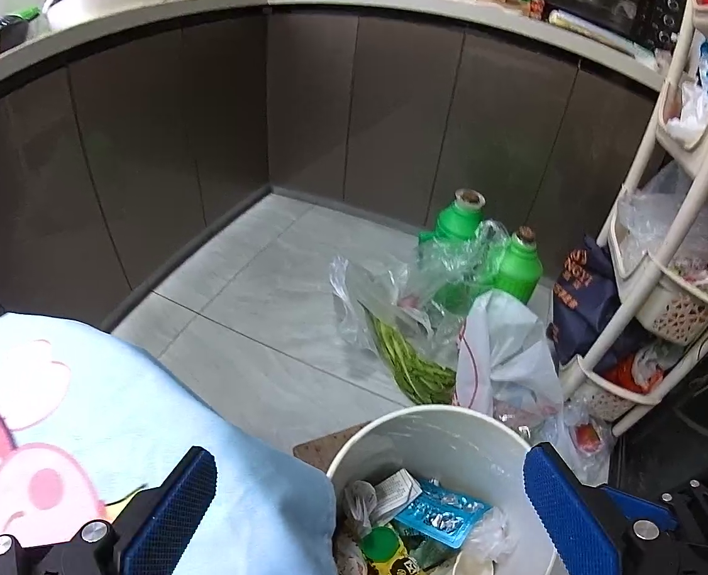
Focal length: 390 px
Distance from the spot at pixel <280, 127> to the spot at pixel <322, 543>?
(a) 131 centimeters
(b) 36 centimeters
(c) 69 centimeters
a
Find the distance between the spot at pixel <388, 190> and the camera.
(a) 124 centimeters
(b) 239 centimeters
a
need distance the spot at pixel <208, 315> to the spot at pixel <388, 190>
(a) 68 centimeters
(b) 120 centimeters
a
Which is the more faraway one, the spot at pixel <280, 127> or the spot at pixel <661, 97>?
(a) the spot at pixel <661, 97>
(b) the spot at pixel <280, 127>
b
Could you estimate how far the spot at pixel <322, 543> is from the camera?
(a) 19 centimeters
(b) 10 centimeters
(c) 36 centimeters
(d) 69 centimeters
a
